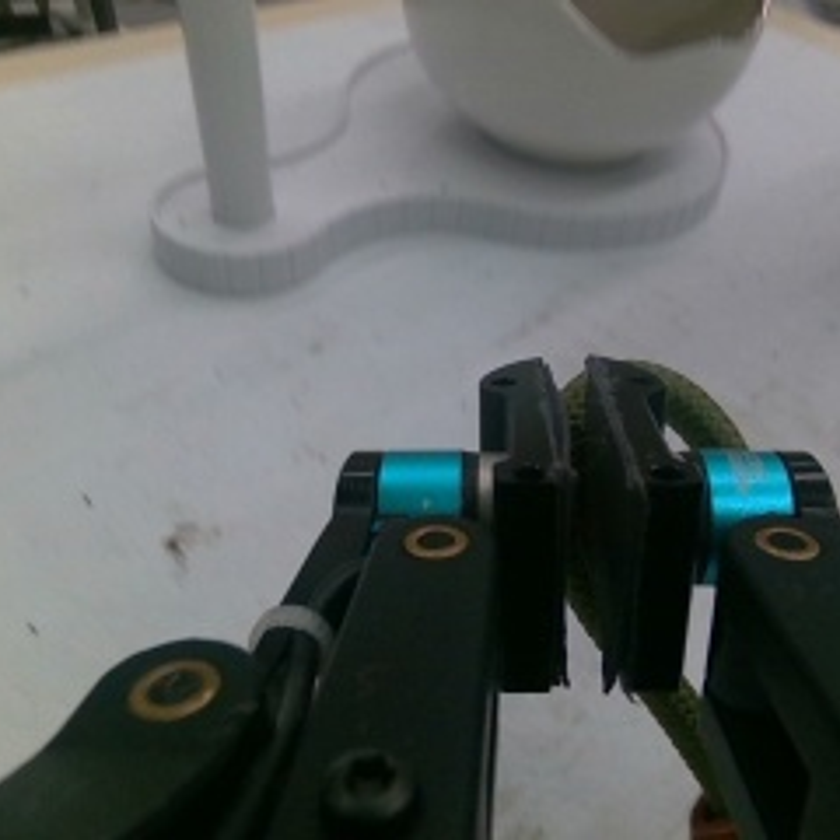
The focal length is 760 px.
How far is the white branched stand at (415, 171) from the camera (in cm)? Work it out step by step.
True size ≈ 18.7 cm
Edge pixels: (204, 143), (703, 210)
Apparent size = √((703 − 204)² + (210 − 143)²) = 503 px
Distance from the camera = focal length × true size ÷ apparent size = 760 × 18.7 ÷ 503 = 28.3 cm
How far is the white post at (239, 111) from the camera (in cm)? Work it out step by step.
True size ≈ 2.1 cm
Edge pixels: (196, 117), (265, 108)
Apparent size = √((265 − 196)² + (117 − 108)²) = 70 px
Distance from the camera = focal length × true size ÷ apparent size = 760 × 2.1 ÷ 70 = 22.8 cm
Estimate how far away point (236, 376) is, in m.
0.219
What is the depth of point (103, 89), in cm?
32.5
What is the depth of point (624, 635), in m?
0.088
